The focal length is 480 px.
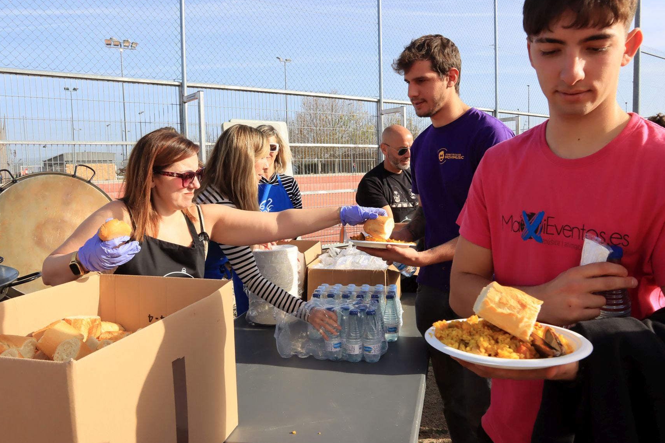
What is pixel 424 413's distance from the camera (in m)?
3.87

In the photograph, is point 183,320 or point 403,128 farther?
point 403,128

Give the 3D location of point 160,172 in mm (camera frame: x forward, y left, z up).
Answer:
(2219, 783, 222)

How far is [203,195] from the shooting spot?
3.16m

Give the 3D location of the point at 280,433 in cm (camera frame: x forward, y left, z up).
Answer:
(152, 17, -67)

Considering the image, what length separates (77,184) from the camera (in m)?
4.44

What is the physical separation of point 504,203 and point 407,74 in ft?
5.39

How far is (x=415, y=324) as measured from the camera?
268 centimetres

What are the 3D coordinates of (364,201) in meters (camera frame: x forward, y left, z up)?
(5.17, -0.34, 0.22)

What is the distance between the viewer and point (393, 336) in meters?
2.38

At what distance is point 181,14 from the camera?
18.6ft

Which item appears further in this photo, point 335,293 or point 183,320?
point 335,293

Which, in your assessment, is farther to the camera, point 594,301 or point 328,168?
point 328,168

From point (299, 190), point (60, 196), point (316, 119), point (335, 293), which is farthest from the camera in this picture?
point (316, 119)

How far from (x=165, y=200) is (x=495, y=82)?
9.04m

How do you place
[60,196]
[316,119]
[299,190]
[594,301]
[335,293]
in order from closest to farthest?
[594,301], [335,293], [60,196], [299,190], [316,119]

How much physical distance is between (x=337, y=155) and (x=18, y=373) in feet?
22.5

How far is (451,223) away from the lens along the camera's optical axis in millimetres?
2624

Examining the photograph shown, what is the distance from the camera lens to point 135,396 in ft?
3.41

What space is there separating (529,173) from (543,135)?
0.44 feet

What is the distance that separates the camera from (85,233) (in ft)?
6.69

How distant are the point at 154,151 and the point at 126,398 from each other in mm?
1438

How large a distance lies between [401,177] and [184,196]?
3529mm
